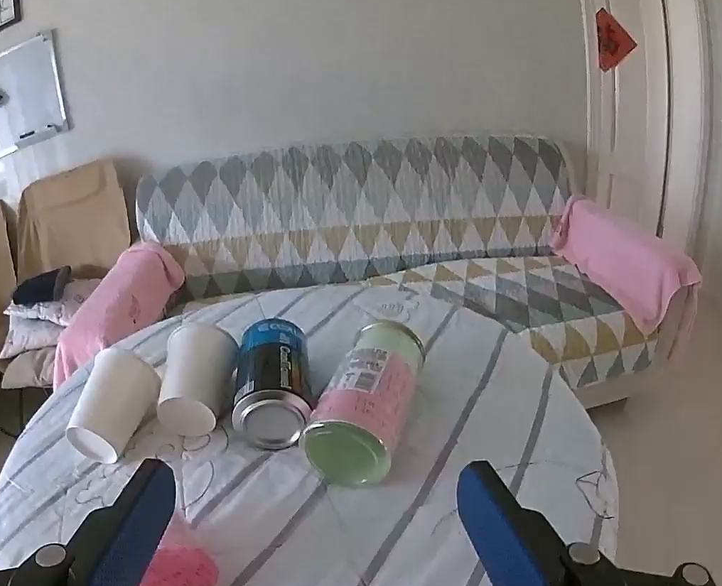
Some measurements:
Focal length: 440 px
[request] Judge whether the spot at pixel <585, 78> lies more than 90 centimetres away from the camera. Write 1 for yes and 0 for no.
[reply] 1
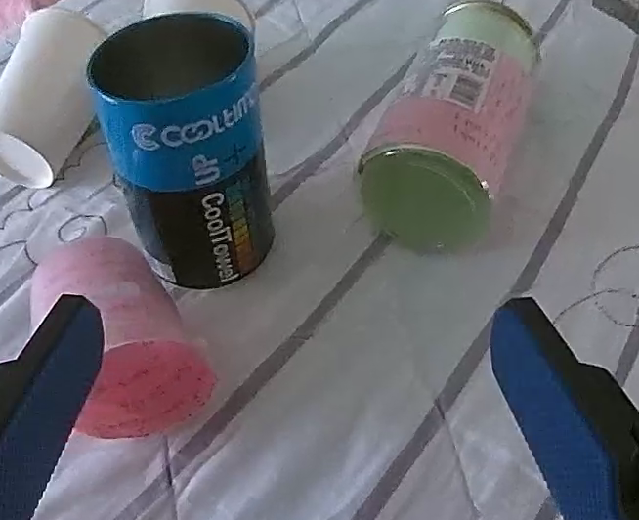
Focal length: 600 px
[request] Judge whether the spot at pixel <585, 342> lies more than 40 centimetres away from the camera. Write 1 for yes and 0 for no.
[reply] 0
